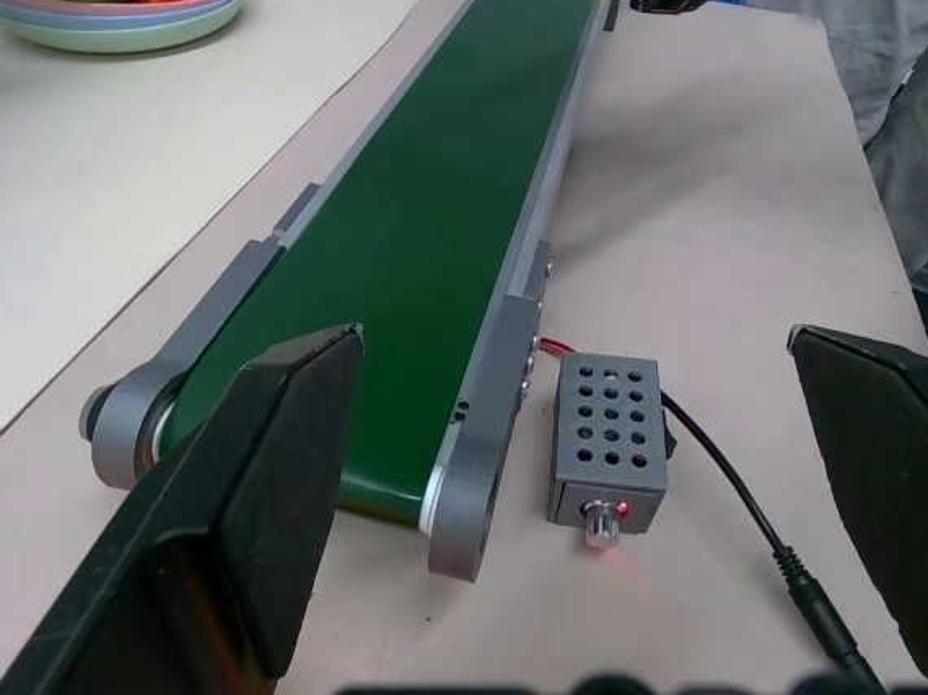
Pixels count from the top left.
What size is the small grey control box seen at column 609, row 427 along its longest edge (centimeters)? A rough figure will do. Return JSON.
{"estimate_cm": 6}

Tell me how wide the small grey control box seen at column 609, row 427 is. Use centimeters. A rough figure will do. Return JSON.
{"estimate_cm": 4}

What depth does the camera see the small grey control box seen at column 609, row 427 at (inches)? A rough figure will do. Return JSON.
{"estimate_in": 8}

